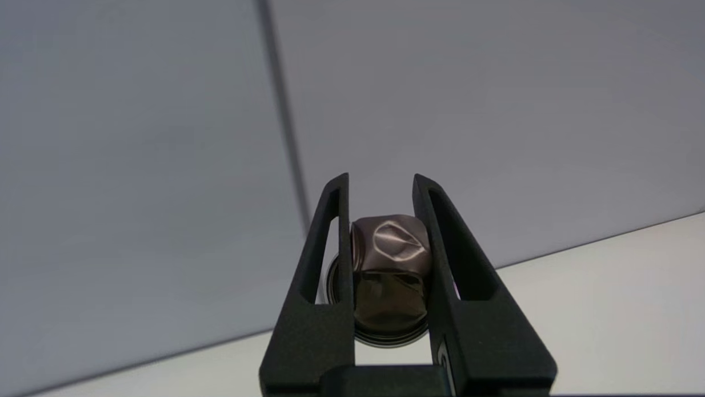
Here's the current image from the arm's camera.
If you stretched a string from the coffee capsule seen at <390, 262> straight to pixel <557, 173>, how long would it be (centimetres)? About 27.3 centimeters.
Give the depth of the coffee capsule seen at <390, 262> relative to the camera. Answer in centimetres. About 9.2 centimeters.
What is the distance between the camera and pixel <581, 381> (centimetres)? About 27.5 centimeters.
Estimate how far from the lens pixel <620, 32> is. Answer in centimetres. About 24.5 centimeters.
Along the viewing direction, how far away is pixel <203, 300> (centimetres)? About 27.4 centimeters.
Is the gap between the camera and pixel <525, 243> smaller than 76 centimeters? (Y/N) Y.
